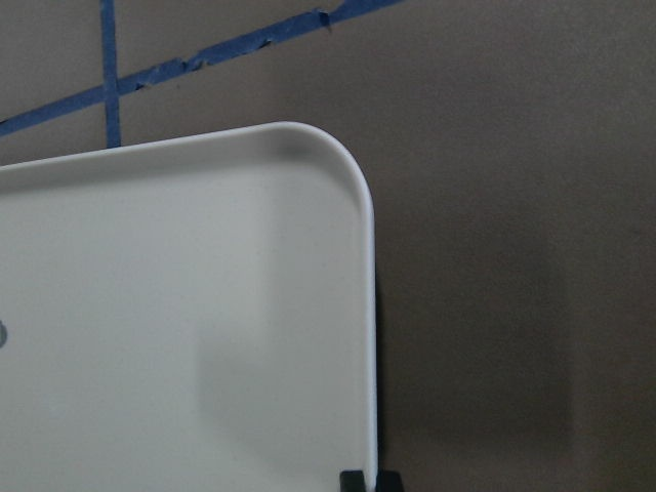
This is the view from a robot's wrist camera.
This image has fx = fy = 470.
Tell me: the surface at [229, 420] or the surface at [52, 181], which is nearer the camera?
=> the surface at [229, 420]
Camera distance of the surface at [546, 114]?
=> 17.4cm
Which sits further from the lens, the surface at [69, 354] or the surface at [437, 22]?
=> the surface at [69, 354]
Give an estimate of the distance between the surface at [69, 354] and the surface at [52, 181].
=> 8.9cm
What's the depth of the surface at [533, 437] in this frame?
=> 16.9cm
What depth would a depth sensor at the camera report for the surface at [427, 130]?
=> 19.1cm
